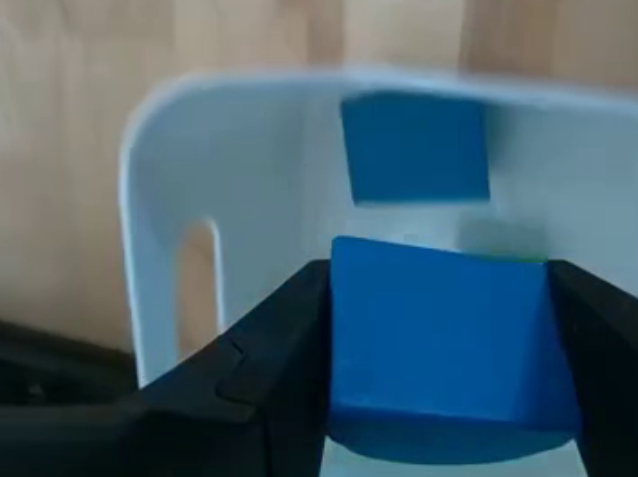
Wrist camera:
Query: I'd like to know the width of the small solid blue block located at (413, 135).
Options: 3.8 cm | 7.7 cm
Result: 3.8 cm
